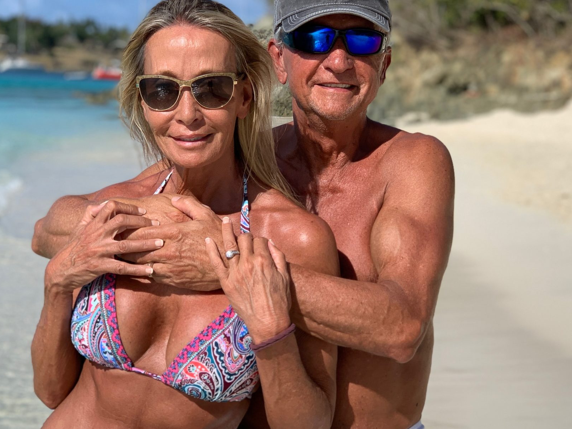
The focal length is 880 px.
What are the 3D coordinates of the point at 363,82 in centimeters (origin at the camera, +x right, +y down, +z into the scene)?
(20, -33, 221)

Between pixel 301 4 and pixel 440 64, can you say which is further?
pixel 440 64

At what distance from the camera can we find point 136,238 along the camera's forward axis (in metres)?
1.90

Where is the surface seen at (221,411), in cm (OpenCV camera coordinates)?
(-15, 45, 201)

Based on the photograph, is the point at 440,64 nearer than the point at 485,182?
No

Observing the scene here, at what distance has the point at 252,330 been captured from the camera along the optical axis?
70.4 inches

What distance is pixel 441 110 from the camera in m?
26.4

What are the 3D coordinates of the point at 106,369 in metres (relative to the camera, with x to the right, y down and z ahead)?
(-0.41, 0.35, 2.01)

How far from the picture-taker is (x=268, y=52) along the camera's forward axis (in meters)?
2.21

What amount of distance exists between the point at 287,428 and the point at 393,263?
44 centimetres

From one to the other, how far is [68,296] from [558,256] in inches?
285

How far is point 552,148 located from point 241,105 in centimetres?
1641

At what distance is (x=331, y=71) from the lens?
7.13ft

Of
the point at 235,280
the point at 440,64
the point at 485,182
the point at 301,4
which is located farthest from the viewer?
the point at 440,64

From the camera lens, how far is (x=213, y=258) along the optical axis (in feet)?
6.03

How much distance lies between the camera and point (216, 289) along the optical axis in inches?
77.2

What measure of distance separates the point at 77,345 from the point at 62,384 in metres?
0.17

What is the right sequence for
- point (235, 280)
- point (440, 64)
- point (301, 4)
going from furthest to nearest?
1. point (440, 64)
2. point (301, 4)
3. point (235, 280)

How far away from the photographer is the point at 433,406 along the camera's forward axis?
5417 millimetres

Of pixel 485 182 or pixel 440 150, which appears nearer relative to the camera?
pixel 440 150

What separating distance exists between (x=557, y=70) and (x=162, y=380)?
93.6 feet

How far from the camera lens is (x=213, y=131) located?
2002 millimetres

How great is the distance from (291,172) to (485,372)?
12.8 ft
